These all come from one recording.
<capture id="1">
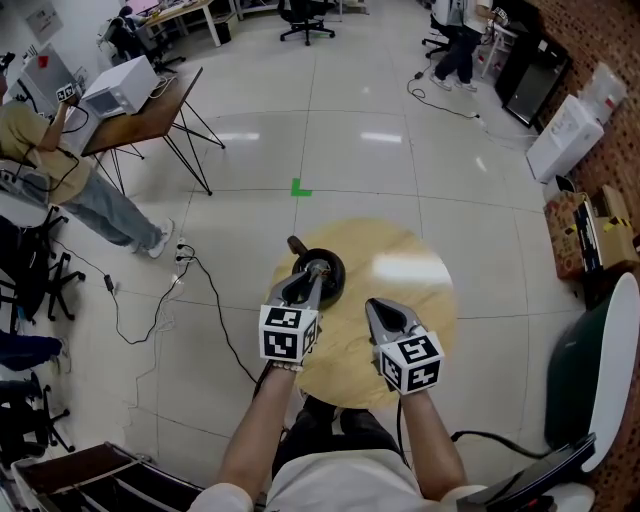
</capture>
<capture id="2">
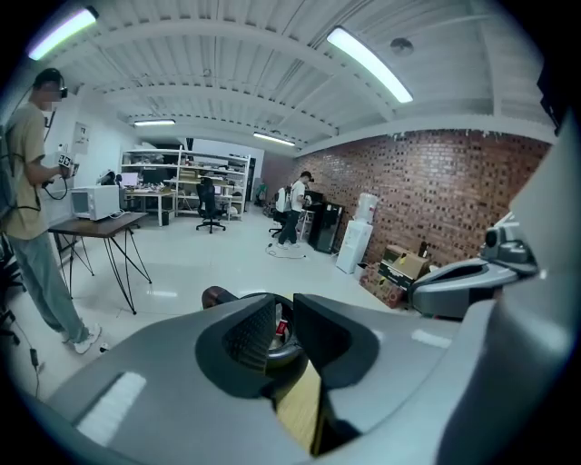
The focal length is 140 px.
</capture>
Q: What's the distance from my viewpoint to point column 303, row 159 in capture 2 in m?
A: 4.26
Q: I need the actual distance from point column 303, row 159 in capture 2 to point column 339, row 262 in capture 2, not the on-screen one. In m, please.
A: 3.60
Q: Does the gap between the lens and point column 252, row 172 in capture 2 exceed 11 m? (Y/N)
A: N
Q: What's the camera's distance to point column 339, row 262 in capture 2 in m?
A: 2.27
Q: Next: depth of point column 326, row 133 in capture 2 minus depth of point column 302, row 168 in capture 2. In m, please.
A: -1.39
